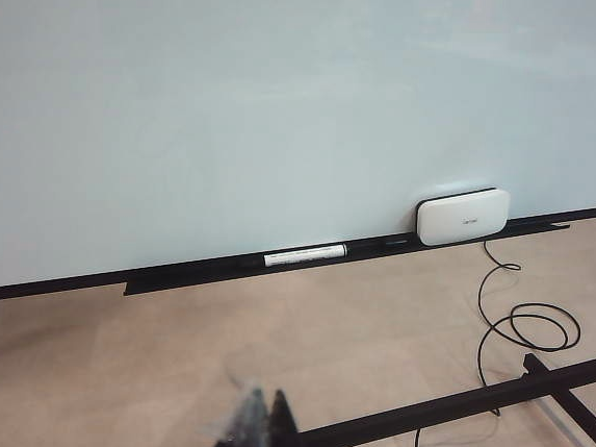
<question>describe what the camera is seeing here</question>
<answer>The lower part of a whiteboard with a black ledge holding a white marker-like stick and a white rounded box, with a black cable looping below over a beige floor.</answer>
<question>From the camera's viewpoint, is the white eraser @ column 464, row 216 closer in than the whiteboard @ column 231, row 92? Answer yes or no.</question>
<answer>no</answer>
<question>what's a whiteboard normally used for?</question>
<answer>It's used for writing and drawing with dry-erase markers that can be wiped off.</answer>
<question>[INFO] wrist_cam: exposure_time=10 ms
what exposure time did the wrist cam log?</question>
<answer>The wrist cam logged an exposure time of 10 ms.</answer>
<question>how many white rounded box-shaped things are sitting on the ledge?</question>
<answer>just one</answer>
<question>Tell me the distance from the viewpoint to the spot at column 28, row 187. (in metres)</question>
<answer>~0.495 m</answer>
